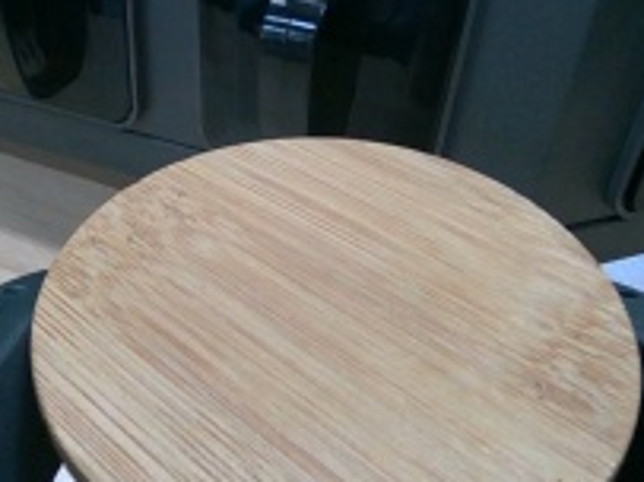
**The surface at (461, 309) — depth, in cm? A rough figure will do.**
The depth is 7 cm.

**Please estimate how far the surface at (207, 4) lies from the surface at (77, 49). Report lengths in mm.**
Estimated: 59 mm.

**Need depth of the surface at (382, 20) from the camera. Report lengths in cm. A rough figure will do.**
Estimated at 20 cm.

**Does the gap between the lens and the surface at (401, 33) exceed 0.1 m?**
Yes.

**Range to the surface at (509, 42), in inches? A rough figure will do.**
That's 8 in.

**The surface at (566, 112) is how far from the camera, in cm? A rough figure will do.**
20 cm, roughly.

